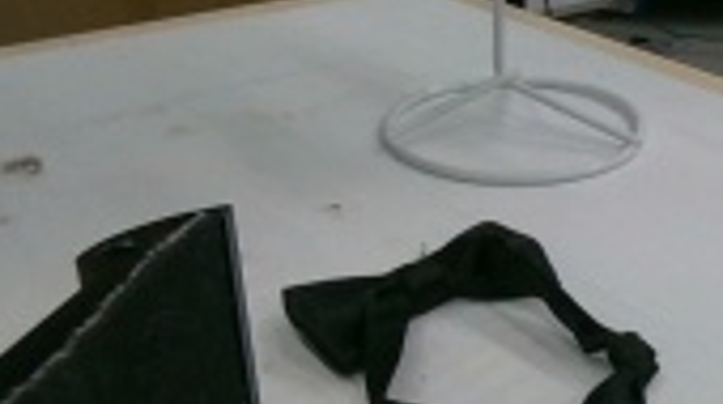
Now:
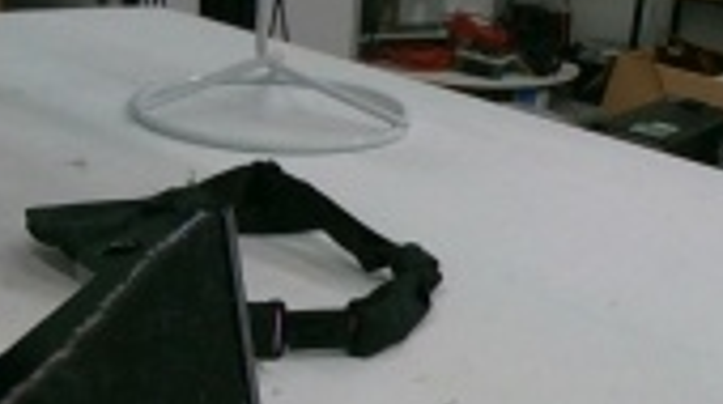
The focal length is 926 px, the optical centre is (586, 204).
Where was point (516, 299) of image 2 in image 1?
out of view
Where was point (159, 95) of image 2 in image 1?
[406, 115]
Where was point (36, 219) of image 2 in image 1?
[292, 302]
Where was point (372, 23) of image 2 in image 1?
out of view
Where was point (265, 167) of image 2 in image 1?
[492, 228]
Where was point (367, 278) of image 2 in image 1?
[586, 361]
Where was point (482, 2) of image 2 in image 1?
out of view
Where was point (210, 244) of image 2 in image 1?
on the gripper
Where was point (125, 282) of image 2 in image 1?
on the gripper
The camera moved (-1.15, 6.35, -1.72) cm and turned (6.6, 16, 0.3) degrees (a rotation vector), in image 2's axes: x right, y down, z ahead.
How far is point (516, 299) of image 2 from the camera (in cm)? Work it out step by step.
Match in image 1: out of view, so can't triangulate
Estimated depth: about 30.9 cm
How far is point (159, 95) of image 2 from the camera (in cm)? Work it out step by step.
Match in image 1: (406, 115)
Lens distortion: small
Corrected for the turn = (406, 115) rotated by (-6.6, -16, -0.3) degrees = (115, 221)
Disparity in y = 221 - 95 = 126 px
Pixels from centre = 221 - 204 = 17 px
Depth = (focal length * move down - pixels from centre * move ahead) / disparity = (926 * 6.35 - 17 * (-1.72)) / 126 = (5880.1 - (-29.24)) / 126 = 5909.34 / 126 = 46.9 cm
